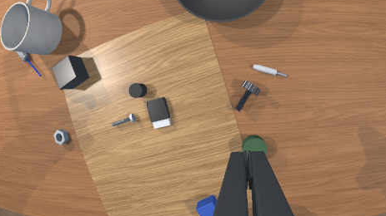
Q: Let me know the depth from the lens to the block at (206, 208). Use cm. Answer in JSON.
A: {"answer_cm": 37.1}
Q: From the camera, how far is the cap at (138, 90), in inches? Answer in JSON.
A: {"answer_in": 14.8}
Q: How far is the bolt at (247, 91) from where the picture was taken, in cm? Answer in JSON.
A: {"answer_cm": 35.8}
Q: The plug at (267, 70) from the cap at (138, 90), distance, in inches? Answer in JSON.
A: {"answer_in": 8.0}
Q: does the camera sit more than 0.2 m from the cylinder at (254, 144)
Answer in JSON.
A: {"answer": true}
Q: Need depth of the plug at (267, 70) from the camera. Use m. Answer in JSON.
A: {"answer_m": 0.360}
